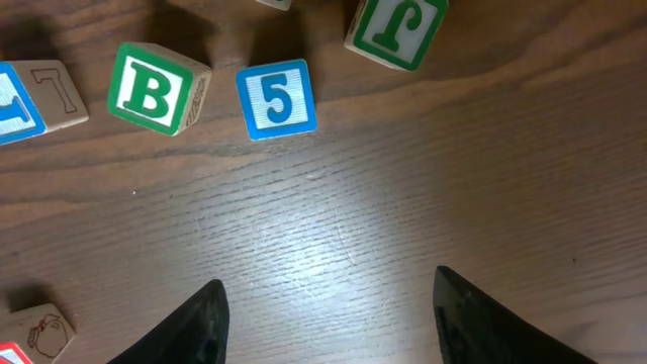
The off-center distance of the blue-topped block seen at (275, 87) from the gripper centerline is 1.9 centimetres left.
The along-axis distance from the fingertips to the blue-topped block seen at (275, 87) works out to 6.7 centimetres.
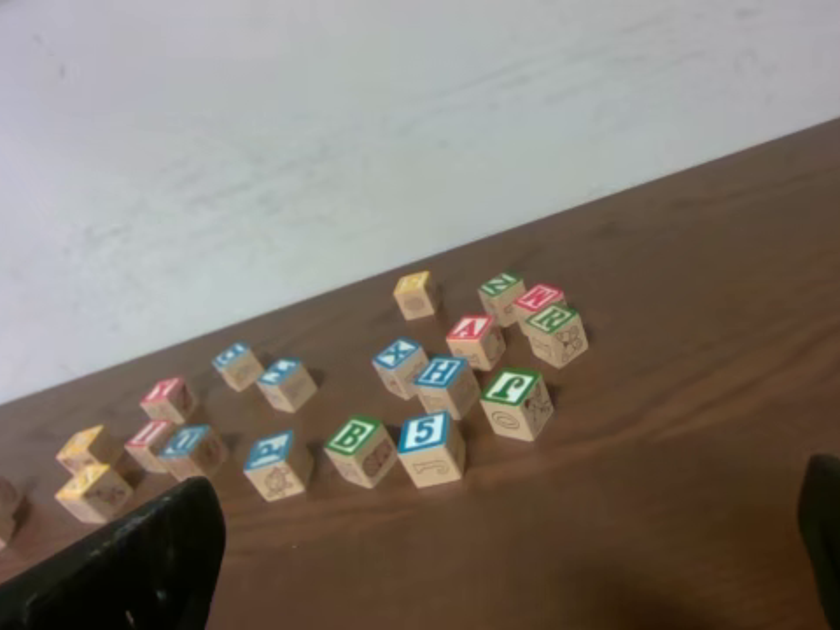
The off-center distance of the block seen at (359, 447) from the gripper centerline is 8.5 centimetres left.
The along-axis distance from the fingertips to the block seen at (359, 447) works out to 20.7 centimetres.
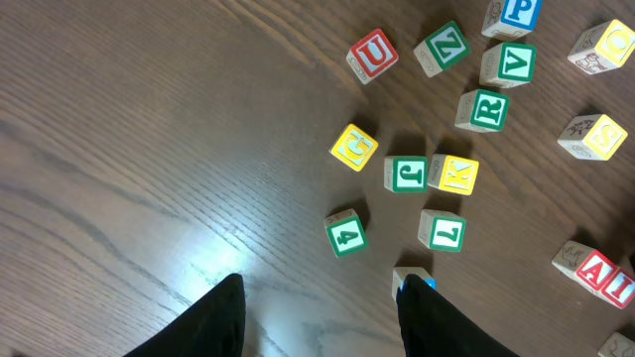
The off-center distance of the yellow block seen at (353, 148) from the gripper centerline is 2.8 centimetres right.
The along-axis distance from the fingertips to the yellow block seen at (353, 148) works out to 18.1 centimetres.
